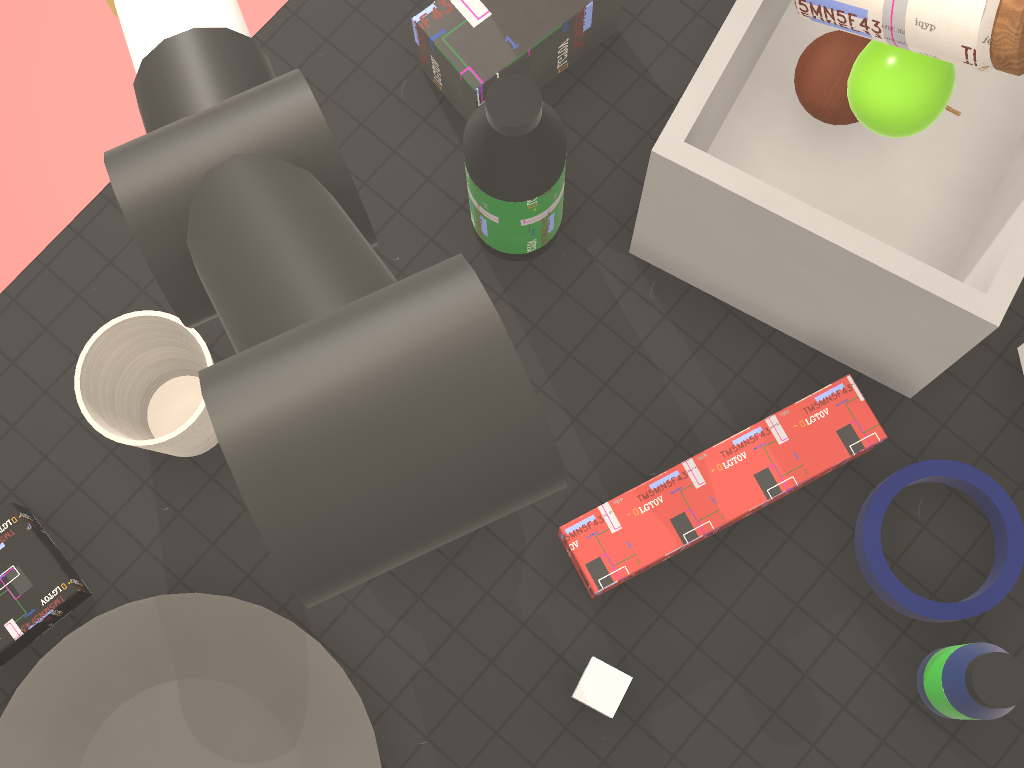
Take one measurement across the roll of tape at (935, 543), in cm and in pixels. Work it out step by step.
Physical size ≈ 10.0 cm
Edge pixels: (865, 579), (1014, 504)
Size in the image = √((1014 - 865)² + (579 - 504)²) = 167 px
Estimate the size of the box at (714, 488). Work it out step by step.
Physical size ≈ 20.0 cm
Edge pixels: (574, 563), (868, 407)
Size in the image = √((868 - 574)² + (563 - 407)²) = 333 px
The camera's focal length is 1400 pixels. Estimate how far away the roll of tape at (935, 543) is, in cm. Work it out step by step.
Distance = focal length · physical size / size in the image = 1400 · 10.0 / 167 = 83.8 cm
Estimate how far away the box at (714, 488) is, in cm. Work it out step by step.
Distance = focal length · physical size / size in the image = 1400 · 20.0 / 333 = 84.1 cm
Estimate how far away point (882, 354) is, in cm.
83.5
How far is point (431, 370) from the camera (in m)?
0.370
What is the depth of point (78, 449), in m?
0.879
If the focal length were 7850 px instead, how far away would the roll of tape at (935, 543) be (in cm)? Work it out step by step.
Distance = focal length · physical size / size in the image = 7850 · 10.0 / 167 = 470.1 cm
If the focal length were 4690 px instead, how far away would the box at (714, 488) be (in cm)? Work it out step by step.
Distance = focal length · physical size / size in the image = 4690 · 20.0 / 333 = 281.7 cm
